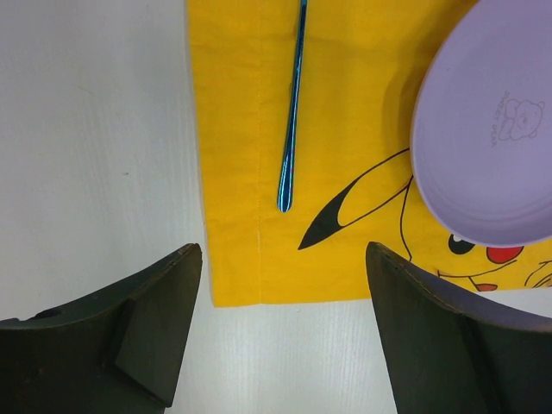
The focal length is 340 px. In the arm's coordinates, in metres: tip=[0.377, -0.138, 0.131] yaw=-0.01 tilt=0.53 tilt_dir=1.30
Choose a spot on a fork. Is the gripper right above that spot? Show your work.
Fork: at (291, 112)
Spot straight below the gripper: (262, 182)
Gap right in the image ≈ 0.021 m
Gap up in the image ≈ 0.050 m
Image right, in the arm's axes = (cos(yaw), sin(yaw)) = (cos(-0.01), sin(-0.01)) = (1.000, -0.010)
Image up, in the arm's axes = (-sin(yaw), cos(yaw)) = (0.010, 1.000)
Move = gap right × image right + gap up × image up = 0.021 × (1.000, -0.010) + 0.050 × (0.010, 1.000) = (0.022, 0.050) m
Target = tip + move = (0.377, -0.138) + (0.022, 0.050) = (0.399, -0.088) m
Length of the move = √(0.022² + 0.050²) = 0.055 m
Lined up (within 0.02 m)? 0.055 ≥ 0.02, so no
